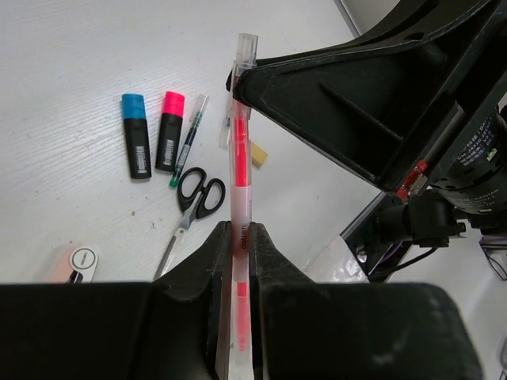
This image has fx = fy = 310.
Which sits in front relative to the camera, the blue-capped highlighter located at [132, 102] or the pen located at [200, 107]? The blue-capped highlighter
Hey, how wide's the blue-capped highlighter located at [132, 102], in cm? 2.6 centimeters
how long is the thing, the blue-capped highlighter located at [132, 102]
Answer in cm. 10.5 centimeters
